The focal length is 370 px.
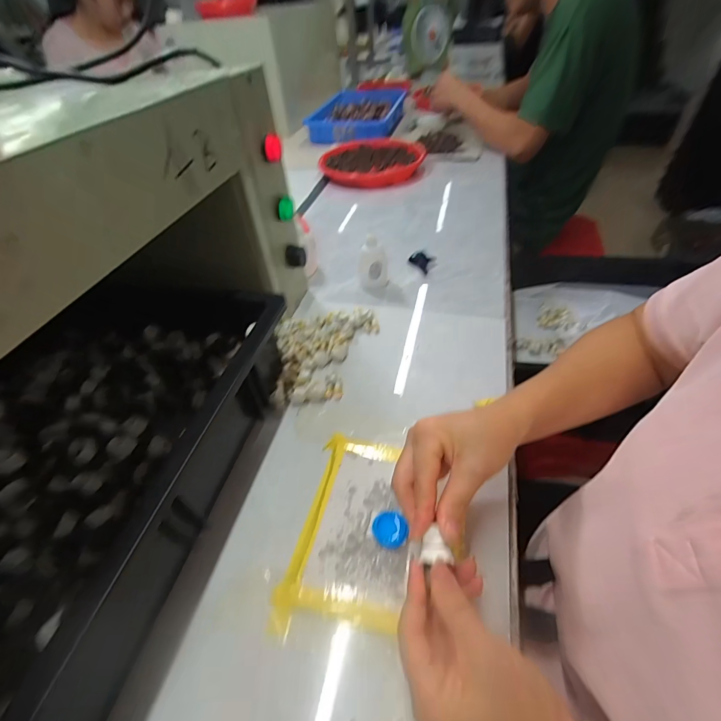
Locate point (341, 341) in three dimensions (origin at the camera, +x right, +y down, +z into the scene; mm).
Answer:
(-25, -25, 479)

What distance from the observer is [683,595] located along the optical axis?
0.18 meters

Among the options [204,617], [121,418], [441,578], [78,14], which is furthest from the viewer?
[78,14]

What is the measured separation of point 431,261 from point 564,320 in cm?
29.1

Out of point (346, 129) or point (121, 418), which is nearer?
point (121, 418)

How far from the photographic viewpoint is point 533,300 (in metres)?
0.74

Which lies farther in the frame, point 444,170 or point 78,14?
point 78,14

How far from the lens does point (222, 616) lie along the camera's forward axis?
0.28 metres

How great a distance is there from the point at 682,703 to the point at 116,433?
43.4 centimetres

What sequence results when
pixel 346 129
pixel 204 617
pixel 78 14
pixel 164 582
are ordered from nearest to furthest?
pixel 204 617 → pixel 164 582 → pixel 346 129 → pixel 78 14

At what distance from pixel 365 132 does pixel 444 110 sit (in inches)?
10.27

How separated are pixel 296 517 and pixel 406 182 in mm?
790

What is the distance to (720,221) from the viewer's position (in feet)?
6.59

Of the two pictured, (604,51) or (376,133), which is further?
(376,133)

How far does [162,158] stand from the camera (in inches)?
10.75

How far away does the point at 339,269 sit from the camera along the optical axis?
0.62m

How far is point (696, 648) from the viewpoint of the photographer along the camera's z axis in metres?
0.17

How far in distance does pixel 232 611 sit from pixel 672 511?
299 millimetres

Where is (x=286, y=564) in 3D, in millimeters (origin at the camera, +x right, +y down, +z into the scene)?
(-61, 166, 301)

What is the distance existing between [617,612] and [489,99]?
4.582ft

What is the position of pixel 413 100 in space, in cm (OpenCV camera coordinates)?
(18.5, -91.5, 129.2)

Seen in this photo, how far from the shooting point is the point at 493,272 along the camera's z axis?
572mm

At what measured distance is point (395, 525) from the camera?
0.30 m
